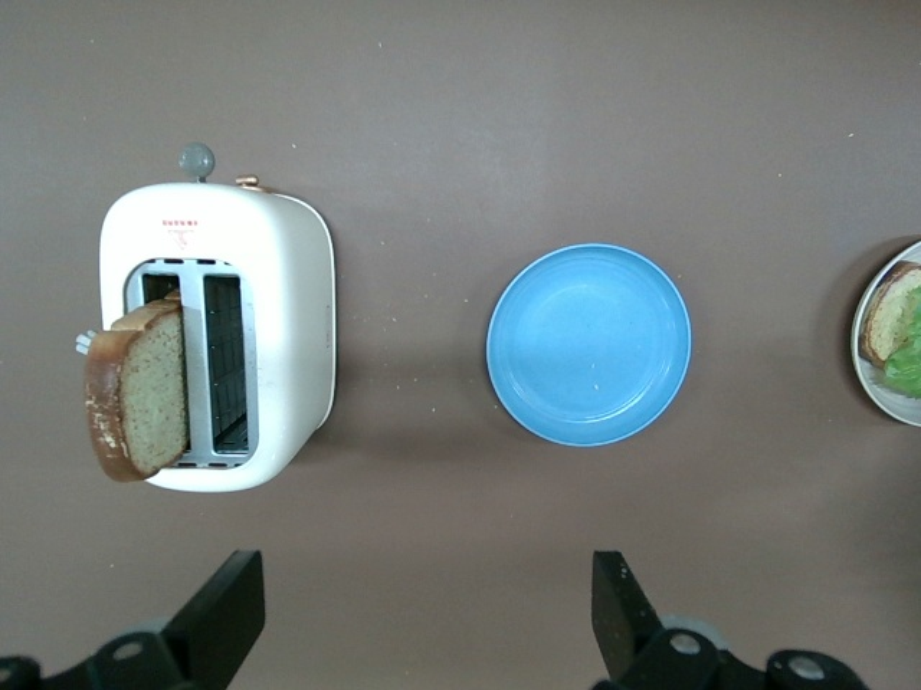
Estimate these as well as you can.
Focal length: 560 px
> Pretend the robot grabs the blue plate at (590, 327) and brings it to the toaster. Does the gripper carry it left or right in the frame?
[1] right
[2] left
[2]
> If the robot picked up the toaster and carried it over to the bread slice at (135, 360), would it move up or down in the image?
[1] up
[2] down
[2]
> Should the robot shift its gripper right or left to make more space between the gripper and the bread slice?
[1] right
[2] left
[1]
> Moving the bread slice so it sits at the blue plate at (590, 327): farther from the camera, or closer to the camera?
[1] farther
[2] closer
[1]
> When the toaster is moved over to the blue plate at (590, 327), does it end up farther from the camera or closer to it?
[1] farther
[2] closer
[1]
